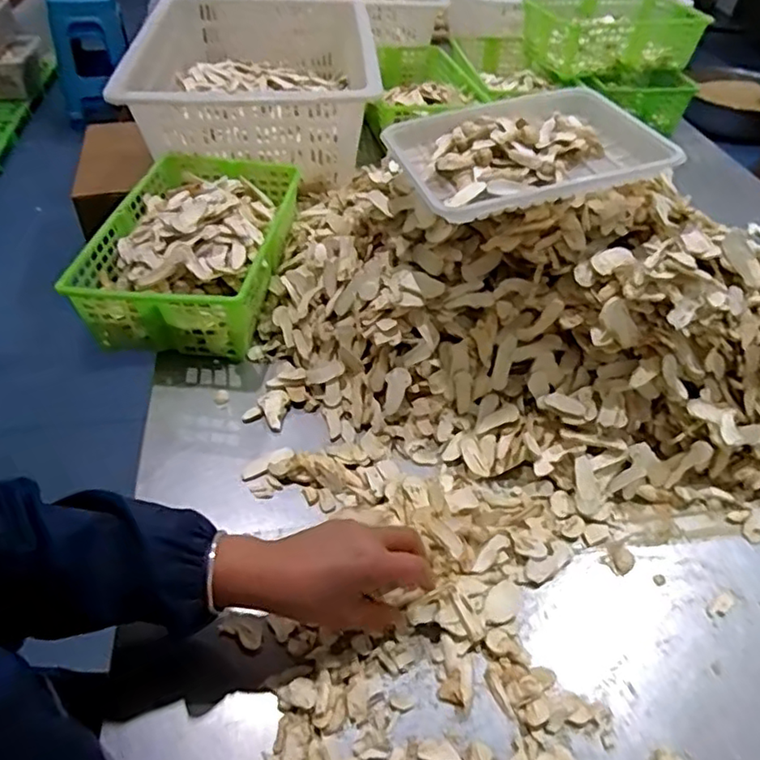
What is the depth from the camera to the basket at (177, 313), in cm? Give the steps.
Edges: (64, 270), (275, 269)
Actual span parallel to the image plane ≈ 28.1 cm
Span in pixels = sqrt((275 - 64)^2 + (270 - 269)^2) = 211 px
Focal length ≈ 600 px
Depth = focal length * actual span / span in pixels = 600 * 28.1 / 211 = 79.9 cm
